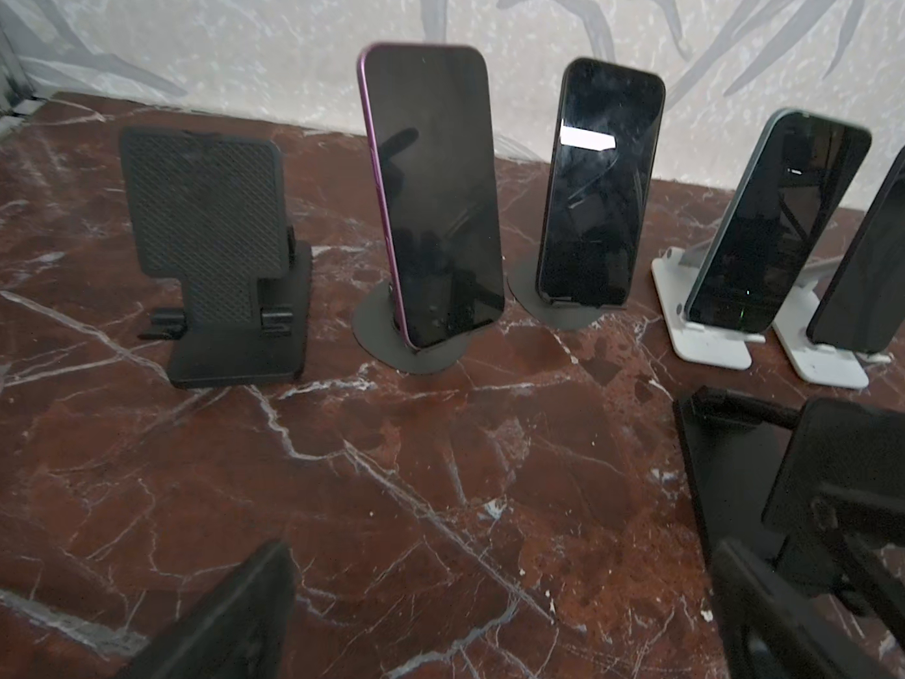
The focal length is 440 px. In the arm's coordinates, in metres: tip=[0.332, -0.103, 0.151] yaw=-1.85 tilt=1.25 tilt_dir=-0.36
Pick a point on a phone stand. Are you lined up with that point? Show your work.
Phone stand: at (203, 184)
Spot straight below the gripper: (431, 670)
Gap right in the image ≈ -0.141 m
Gap up in the image ≈ 0.163 m
Image right, in the arm's axes = (cos(yaw), sin(yaw)) = (cos(-1.85), sin(-1.85)) = (-0.276, -0.961)
Image up, in the arm's axes = (-sin(yaw), cos(yaw)) = (0.961, -0.276)
Move = gap right * image right + gap up * image up = -0.141 * (-0.276, -0.961) + 0.163 * (0.961, -0.276) = (0.196, 0.091) m
Target = tip + move = (0.332, -0.103) + (0.196, 0.091) = (0.528, -0.012) m
Length of the move = sqrt(0.196^2 + 0.091^2) = 0.216 m
Lined up (within 0.02 m)? 0.216 >= 0.02, so no
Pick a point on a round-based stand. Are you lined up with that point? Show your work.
Round-based stand: at (377, 336)
Spot straight below the gripper: (431, 670)
Gap right in the image ≈ -0.056 m
Gap up in the image ≈ 0.168 m
Image right, in the arm's axes = (cos(yaw), sin(yaw)) = (cos(-1.85), sin(-1.85)) = (-0.276, -0.961)
Image up, in the arm's axes = (-sin(yaw), cos(yaw)) = (0.961, -0.276)
Move = gap right * image right + gap up * image up = -0.056 * (-0.276, -0.961) + 0.168 * (0.961, -0.276) = (0.177, 0.007) m
Target = tip + move = (0.332, -0.103) + (0.177, 0.007) = (0.509, -0.096) m
Length of the move = sqrt(0.177^2 + 0.007^2) = 0.177 m
Lined up (within 0.02 m)? 0.177 >= 0.02, so no
